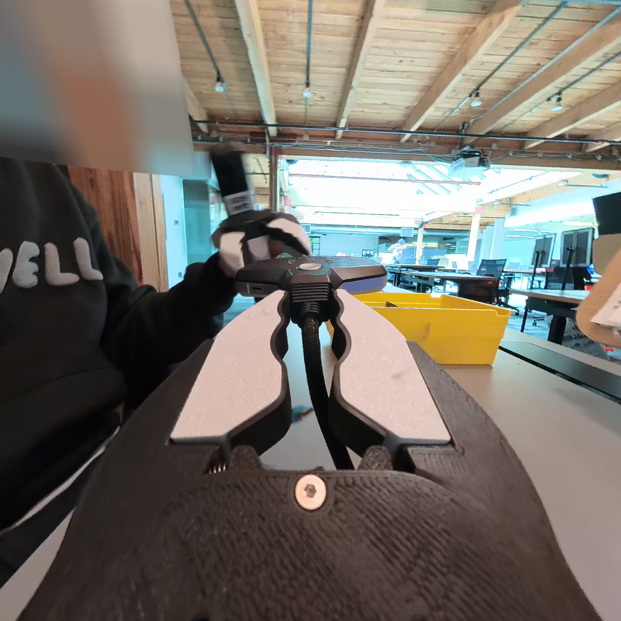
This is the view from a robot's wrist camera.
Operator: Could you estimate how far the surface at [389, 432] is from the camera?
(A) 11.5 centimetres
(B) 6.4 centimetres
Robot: B
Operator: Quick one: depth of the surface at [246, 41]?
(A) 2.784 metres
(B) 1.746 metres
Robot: A
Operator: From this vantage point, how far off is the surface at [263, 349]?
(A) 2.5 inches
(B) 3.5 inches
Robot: B
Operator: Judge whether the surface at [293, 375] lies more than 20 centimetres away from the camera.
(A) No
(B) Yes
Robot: B
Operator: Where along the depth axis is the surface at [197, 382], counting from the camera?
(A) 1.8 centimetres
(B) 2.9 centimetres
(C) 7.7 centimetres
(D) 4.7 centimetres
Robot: C
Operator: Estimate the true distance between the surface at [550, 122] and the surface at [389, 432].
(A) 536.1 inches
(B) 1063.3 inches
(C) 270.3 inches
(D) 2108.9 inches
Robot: C
